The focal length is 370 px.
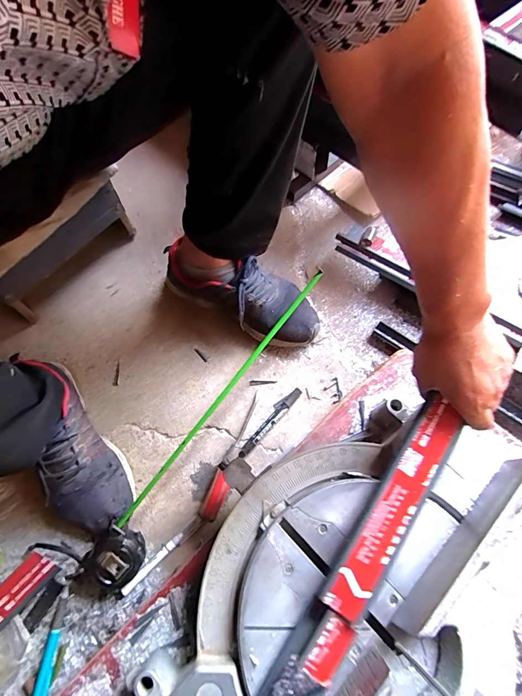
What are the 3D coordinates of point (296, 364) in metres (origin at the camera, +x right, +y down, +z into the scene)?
(0.059, 0.028, 0.604)

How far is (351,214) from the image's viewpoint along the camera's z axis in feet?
2.330

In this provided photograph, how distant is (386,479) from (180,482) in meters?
0.298

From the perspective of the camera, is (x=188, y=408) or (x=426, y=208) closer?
(x=426, y=208)

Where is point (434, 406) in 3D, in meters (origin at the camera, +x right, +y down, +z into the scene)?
(0.193, 0.065, 0.407)

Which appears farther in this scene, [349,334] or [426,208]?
[349,334]

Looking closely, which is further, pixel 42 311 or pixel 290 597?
pixel 42 311

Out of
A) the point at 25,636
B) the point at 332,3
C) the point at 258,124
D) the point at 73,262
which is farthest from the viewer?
the point at 73,262

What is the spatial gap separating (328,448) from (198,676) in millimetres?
270

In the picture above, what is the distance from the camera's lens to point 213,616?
0.401 metres

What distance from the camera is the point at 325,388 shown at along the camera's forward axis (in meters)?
0.587

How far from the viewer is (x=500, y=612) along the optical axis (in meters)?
0.400

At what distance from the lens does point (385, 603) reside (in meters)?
0.391

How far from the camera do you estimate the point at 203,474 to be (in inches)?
21.42

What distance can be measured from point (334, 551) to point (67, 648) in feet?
1.189

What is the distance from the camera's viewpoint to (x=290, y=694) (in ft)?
1.095

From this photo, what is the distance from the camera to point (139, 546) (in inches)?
18.62

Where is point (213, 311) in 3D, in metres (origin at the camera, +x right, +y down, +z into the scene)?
(-0.083, -0.064, 0.639)

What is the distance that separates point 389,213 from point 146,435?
0.458m

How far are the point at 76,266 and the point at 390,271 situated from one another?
571 millimetres

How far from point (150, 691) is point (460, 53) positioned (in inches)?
23.49

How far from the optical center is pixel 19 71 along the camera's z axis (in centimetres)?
23.4

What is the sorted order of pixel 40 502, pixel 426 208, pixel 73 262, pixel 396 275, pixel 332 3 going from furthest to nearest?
pixel 73 262 > pixel 396 275 > pixel 40 502 > pixel 426 208 > pixel 332 3
